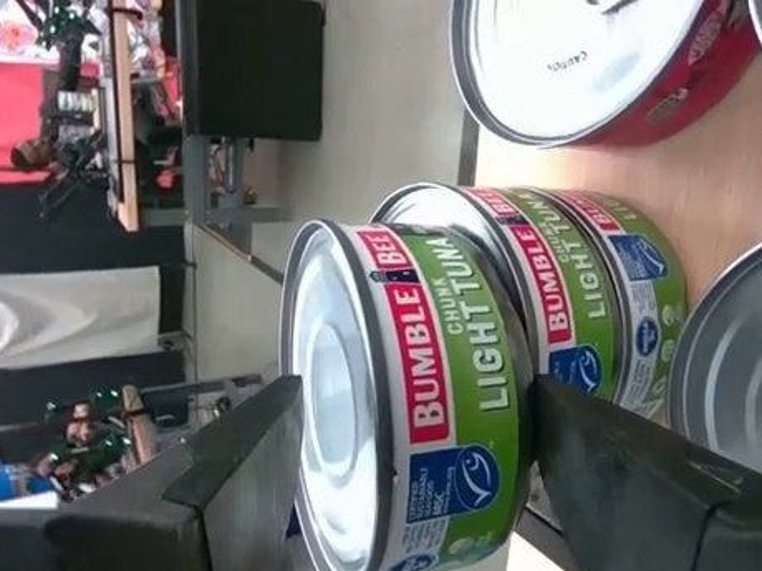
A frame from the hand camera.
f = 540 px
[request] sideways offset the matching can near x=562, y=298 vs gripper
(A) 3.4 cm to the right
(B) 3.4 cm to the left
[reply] (A) 3.4 cm to the right
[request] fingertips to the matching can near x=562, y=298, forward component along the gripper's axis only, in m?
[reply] 0.019 m
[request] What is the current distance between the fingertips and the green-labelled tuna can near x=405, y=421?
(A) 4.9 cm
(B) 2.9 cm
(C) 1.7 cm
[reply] (C) 1.7 cm
